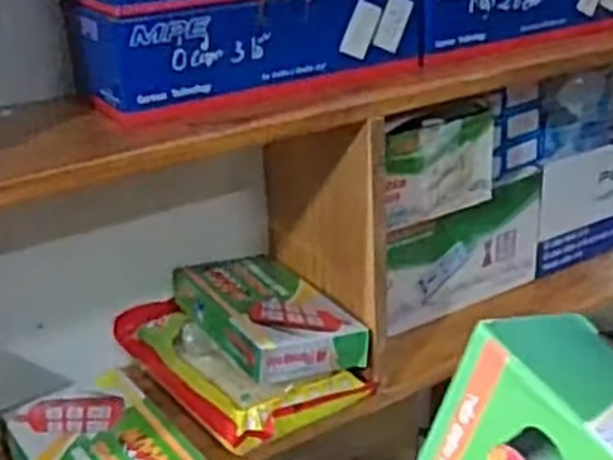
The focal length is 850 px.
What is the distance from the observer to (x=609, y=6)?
3.025 ft

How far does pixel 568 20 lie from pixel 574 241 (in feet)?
0.94

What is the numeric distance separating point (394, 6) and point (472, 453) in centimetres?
61.4

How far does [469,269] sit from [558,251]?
14.6 centimetres

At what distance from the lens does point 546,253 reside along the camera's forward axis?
40.41 inches

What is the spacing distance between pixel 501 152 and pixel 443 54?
169mm

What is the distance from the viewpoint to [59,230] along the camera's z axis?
84.7 cm

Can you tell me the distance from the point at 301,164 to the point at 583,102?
337mm

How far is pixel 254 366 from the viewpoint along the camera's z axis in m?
0.77

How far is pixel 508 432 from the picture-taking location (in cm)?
20.7

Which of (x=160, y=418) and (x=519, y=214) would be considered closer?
(x=160, y=418)

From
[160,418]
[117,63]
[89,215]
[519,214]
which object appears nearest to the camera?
[117,63]

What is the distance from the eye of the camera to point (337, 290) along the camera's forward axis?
2.798 ft

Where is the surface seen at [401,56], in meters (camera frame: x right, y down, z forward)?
(0.090, -0.164, 0.801)

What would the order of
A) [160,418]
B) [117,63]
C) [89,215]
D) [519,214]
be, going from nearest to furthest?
1. [117,63]
2. [160,418]
3. [89,215]
4. [519,214]

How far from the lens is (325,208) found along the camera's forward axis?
2.711ft

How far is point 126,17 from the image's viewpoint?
656 mm

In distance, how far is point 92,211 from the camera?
0.86 metres

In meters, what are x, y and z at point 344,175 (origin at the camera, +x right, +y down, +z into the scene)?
(0.035, -0.050, 0.774)

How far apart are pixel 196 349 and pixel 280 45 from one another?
32.1cm

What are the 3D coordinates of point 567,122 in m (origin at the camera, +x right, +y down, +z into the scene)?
(0.296, -0.122, 0.957)
